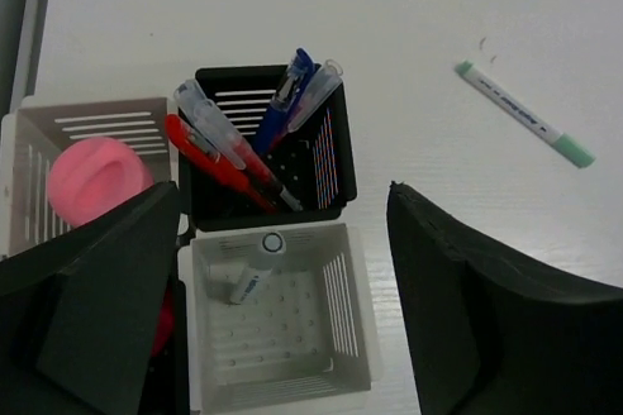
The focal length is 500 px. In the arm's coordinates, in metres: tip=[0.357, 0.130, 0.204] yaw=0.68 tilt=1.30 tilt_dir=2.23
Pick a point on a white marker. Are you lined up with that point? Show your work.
White marker: at (547, 133)
Where the gripper would land if lowered vertically: (274, 260)
Gap right in the picture ≈ 0.209 m
Gap up in the picture ≈ 0.111 m
Picture right, in the arm's axes = (cos(yaw), sin(yaw)) = (cos(0.68), sin(0.68)) = (0.778, 0.629)
Picture up, in the arm's axes = (-sin(yaw), cos(yaw)) = (-0.629, 0.778)
Move = gap right * picture right + gap up * picture up = 0.209 * (0.778, 0.629) + 0.111 * (-0.629, 0.778) = (0.093, 0.218) m
Goal = tip + move = (0.357, 0.130) + (0.093, 0.218) = (0.450, 0.348) m
Distance to move = sqrt(0.093^2 + 0.218^2) = 0.237 m
Lined up (within 0.02 m)? 0.237 >= 0.02, so no
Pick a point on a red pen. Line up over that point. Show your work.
Red pen: at (182, 134)
Where the gripper would land if lowered vertically: (274, 260)
Gap right in the picture ≈ -0.043 m
Gap up in the picture ≈ 0.049 m
Picture right, in the arm's axes = (cos(yaw), sin(yaw)) = (cos(0.68), sin(0.68)) = (0.778, 0.629)
Picture up, in the arm's axes = (-sin(yaw), cos(yaw)) = (-0.629, 0.778)
Move = gap right * picture right + gap up * picture up = -0.043 * (0.778, 0.629) + 0.049 * (-0.629, 0.778) = (-0.064, 0.011) m
Goal = tip + move = (0.357, 0.130) + (-0.064, 0.011) = (0.293, 0.141) m
Distance to move = sqrt((-0.064)^2 + 0.011^2) = 0.065 m
Lined up to begin with (within 0.02 m)? 0.065 >= 0.02, so no
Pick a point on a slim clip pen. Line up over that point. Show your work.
Slim clip pen: at (298, 76)
Where the gripper would land if lowered vertically: (274, 260)
Gap right in the picture ≈ 0.011 m
Gap up in the picture ≈ 0.086 m
Picture right, in the arm's axes = (cos(yaw), sin(yaw)) = (cos(0.68), sin(0.68)) = (0.778, 0.629)
Picture up, in the arm's axes = (-sin(yaw), cos(yaw)) = (-0.629, 0.778)
Move = gap right * picture right + gap up * picture up = 0.011 * (0.778, 0.629) + 0.086 * (-0.629, 0.778) = (-0.046, 0.074) m
Goal = tip + move = (0.357, 0.130) + (-0.046, 0.074) = (0.311, 0.204) m
Distance to move = sqrt((-0.046)^2 + 0.074^2) = 0.087 m
Lined up to begin with (within 0.02 m)? 0.087 >= 0.02, so no
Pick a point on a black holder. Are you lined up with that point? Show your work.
Black holder: at (331, 179)
Where the gripper would land if lowered vertically: (274, 260)
Gap right in the picture ≈ 0.031 m
Gap up in the picture ≈ 0.046 m
Picture right, in the arm's axes = (cos(yaw), sin(yaw)) = (cos(0.68), sin(0.68)) = (0.778, 0.629)
Picture up, in the arm's axes = (-sin(yaw), cos(yaw)) = (-0.629, 0.778)
Move = gap right * picture right + gap up * picture up = 0.031 * (0.778, 0.629) + 0.046 * (-0.629, 0.778) = (-0.005, 0.055) m
Goal = tip + move = (0.357, 0.130) + (-0.005, 0.055) = (0.352, 0.185) m
Distance to move = sqrt((-0.005)^2 + 0.055^2) = 0.055 m
Lined up (within 0.02 m)? 0.055 >= 0.02, so no
